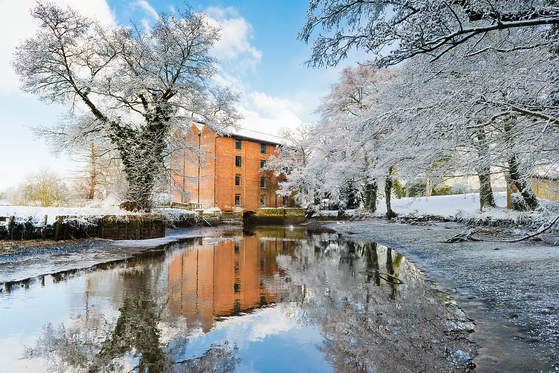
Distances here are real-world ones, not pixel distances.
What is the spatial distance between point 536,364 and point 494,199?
1879cm

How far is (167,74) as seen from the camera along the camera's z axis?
16156 mm

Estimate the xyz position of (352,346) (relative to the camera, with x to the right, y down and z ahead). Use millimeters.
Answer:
(762, 1668, 2893)

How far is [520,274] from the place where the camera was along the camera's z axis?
5.33 metres

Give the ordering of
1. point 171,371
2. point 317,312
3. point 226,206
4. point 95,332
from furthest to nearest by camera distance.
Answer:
point 226,206
point 317,312
point 95,332
point 171,371

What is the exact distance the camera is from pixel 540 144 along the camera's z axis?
5.90 meters

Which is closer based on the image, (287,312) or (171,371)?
(171,371)

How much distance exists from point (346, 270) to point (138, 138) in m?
13.1

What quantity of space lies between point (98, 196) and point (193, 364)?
86.3ft

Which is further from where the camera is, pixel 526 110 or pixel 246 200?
pixel 246 200

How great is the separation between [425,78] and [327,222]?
841 inches

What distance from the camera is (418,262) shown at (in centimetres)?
740

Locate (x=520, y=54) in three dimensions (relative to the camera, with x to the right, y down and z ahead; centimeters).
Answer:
(554, -303, 639)

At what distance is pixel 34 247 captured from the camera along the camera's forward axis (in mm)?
9039

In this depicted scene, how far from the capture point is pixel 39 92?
1414 centimetres

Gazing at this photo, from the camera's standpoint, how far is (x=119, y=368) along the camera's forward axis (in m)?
2.49

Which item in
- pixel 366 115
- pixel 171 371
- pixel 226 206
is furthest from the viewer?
pixel 226 206

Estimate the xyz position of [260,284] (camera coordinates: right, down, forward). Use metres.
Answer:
(-0.37, 1.94, 5.50)

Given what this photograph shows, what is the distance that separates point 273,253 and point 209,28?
14.1m

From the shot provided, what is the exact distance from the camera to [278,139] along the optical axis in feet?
145

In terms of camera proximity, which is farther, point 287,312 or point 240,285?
point 240,285

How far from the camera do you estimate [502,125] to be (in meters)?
8.62

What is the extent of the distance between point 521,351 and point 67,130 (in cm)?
1851
